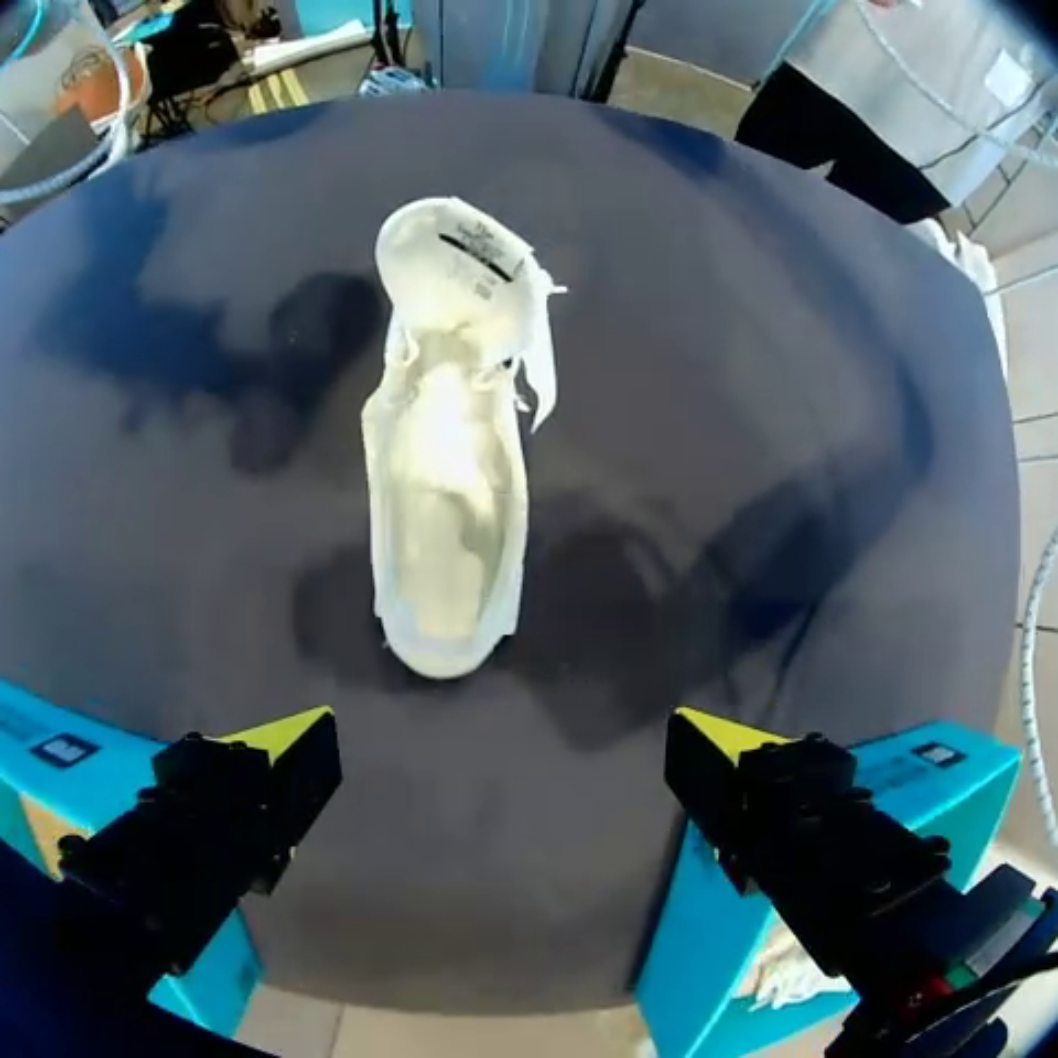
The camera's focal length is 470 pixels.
**how wide would u say the shoe is
Use cm. Tell me briefly.**
I'd say 7.2 centimeters.

